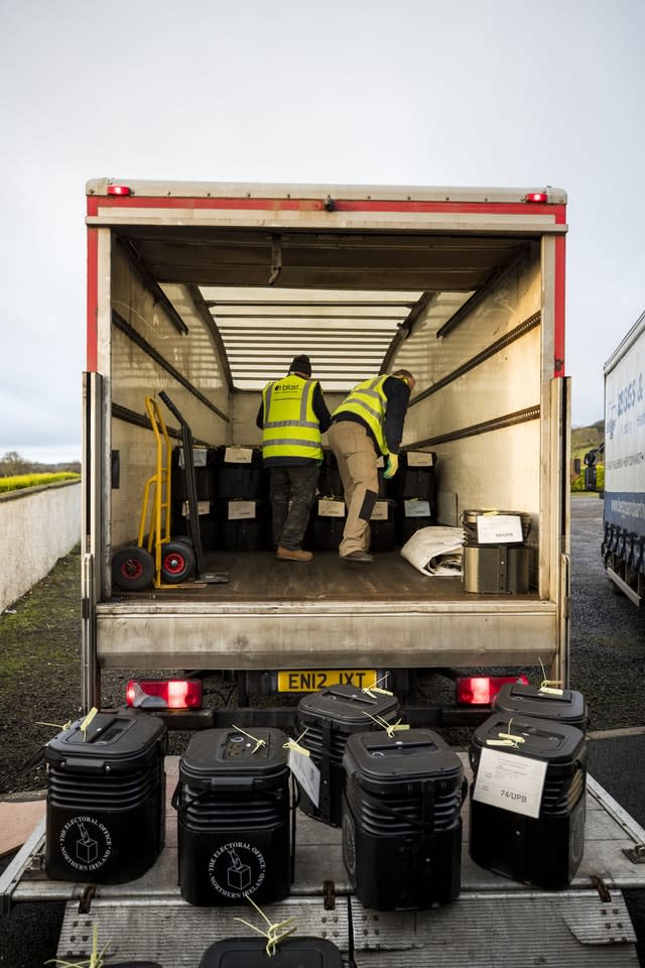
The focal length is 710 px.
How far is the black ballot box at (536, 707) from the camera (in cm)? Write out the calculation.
Opposite edges: (496, 695), (587, 715)
Actual span ≈ 36.4 cm
Span in pixels = √((587 - 496)² + (715 - 695)²) = 93 px
Depth = focal length · actual span / span in pixels = 710 · 36.4 / 93 = 277.9 cm
